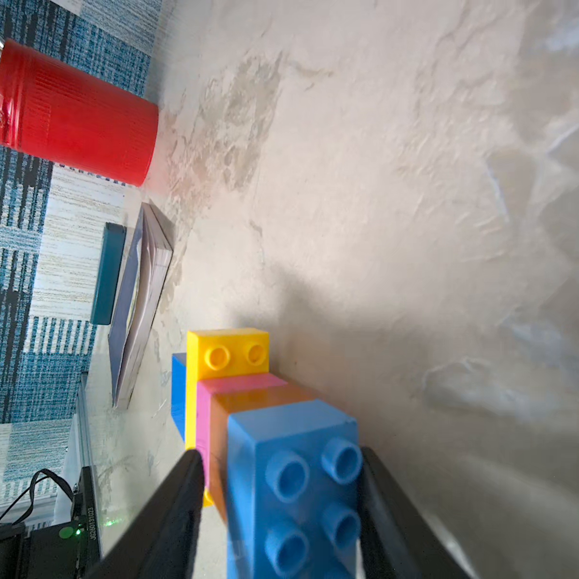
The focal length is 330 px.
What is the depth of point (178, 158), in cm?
32.8
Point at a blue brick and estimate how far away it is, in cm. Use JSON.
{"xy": [294, 453], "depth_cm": 7.6}
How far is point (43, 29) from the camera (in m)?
0.480
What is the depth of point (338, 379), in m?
0.129
